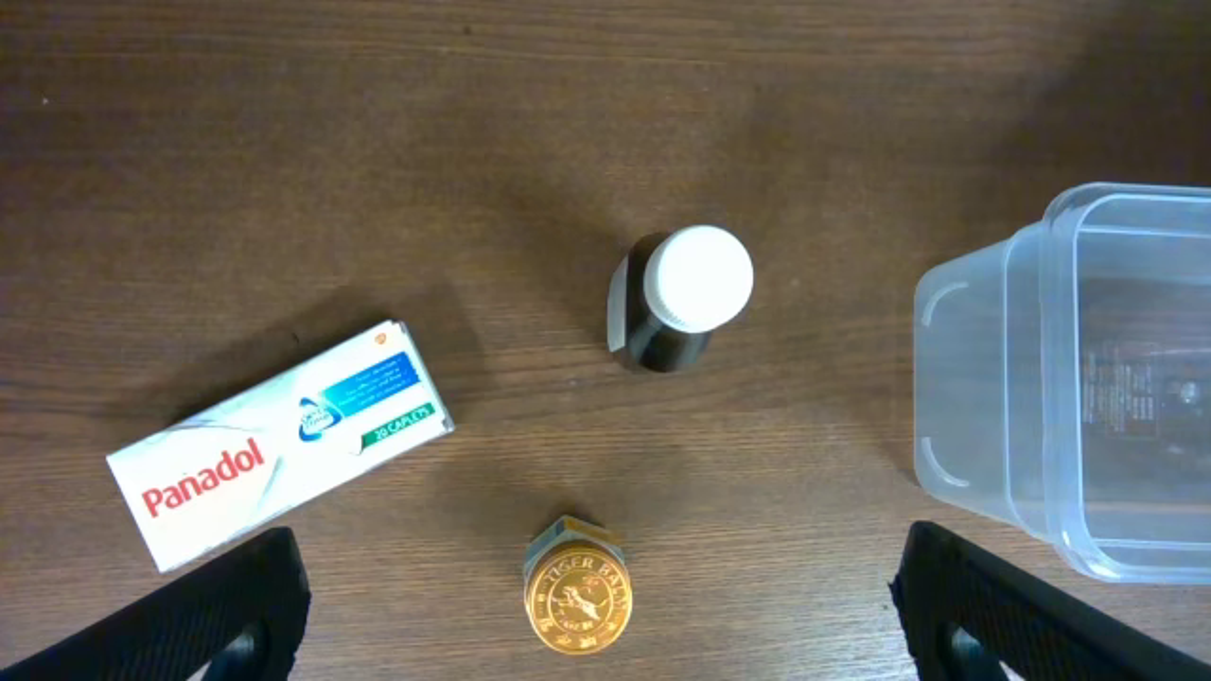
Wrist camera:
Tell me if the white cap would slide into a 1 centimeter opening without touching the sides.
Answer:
No.
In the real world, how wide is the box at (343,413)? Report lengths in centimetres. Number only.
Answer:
4.9
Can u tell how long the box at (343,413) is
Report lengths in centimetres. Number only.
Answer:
12.3
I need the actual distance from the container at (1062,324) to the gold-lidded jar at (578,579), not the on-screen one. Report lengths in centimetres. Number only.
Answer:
19.2
